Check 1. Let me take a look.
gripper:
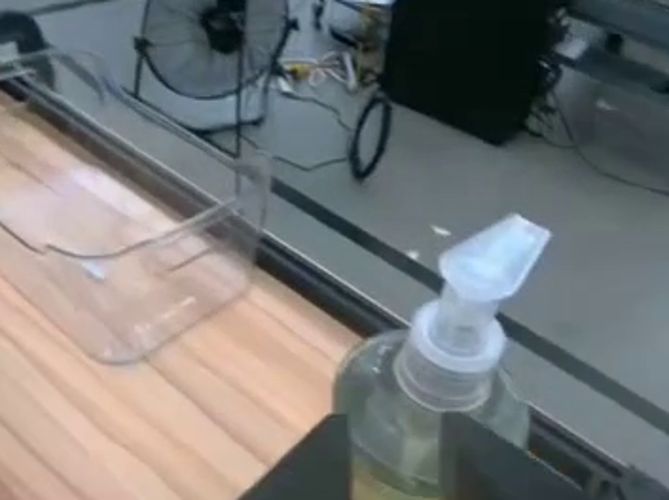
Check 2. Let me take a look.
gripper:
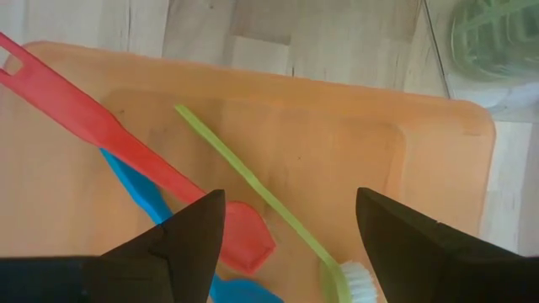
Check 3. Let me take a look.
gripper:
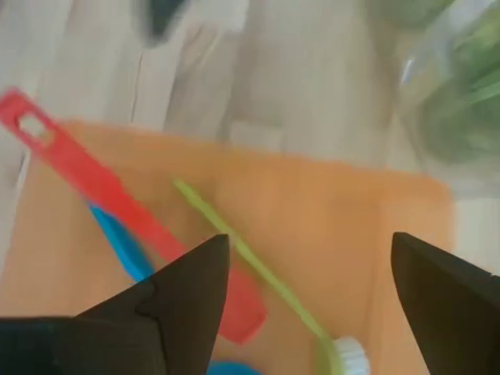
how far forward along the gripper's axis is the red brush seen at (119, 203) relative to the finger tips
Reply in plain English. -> Around 9 centimetres to go.
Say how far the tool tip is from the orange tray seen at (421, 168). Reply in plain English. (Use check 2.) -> About 15 centimetres straight-line.
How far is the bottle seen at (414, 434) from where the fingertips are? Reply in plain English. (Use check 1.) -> roughly 7 centimetres
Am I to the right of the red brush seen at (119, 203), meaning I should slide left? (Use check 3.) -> Yes.
